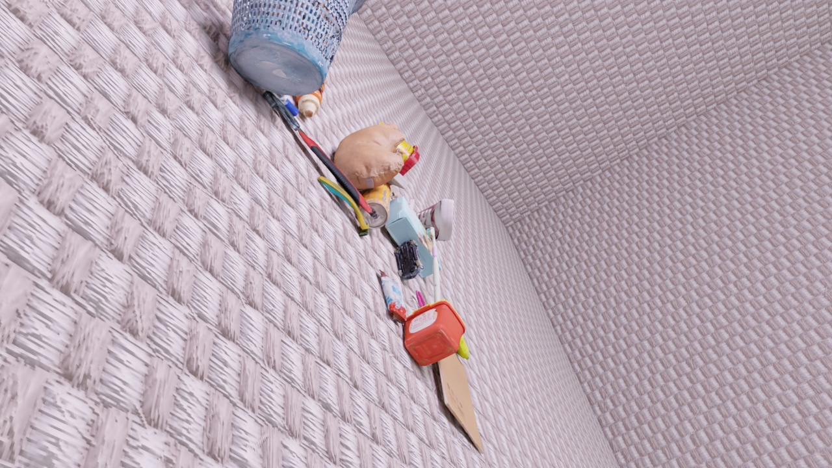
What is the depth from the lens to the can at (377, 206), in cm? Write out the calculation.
Edges: (376, 186), (376, 228)
True size parallel to the image plane ≈ 8.1 cm
Size in pixels = 228 - 186 = 42 px
Focal length ≈ 600 px
Depth = focal length * true size / size in pixels = 600 * 8.1 / 42 = 115.7 cm
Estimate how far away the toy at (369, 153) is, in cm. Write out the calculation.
Edges: (333, 160), (403, 160)
True size parallel to the image plane ≈ 14.0 cm
Size in pixels = 403 - 333 = 70 px
Depth = focal length * true size / size in pixels = 600 * 14.0 / 70 = 120.0 cm
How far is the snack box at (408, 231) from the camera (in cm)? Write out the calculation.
Edges: (389, 208), (432, 269)
True size parallel to the image plane ≈ 15.7 cm
Size in pixels = sqrt((432 - 389)^2 + (269 - 208)^2) = 75 px
Depth = focal length * true size / size in pixels = 600 * 15.7 / 75 = 125.6 cm
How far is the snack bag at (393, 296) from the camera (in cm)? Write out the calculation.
Edges: (383, 271), (397, 320)
True size parallel to the image plane ≈ 8.6 cm
Size in pixels = sqrt((397 - 383)^2 + (320 - 271)^2) = 51 px
Depth = focal length * true size / size in pixels = 600 * 8.6 / 51 = 101.2 cm
